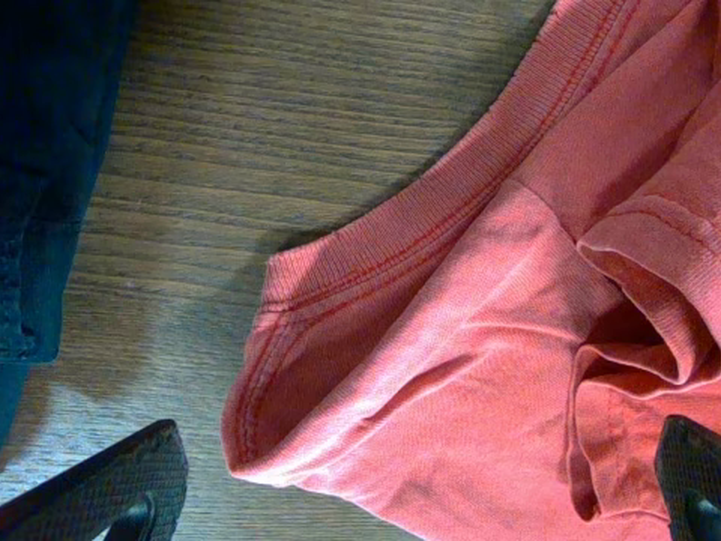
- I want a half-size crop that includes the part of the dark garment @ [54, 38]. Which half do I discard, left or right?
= right
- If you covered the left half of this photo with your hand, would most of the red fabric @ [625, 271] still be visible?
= yes
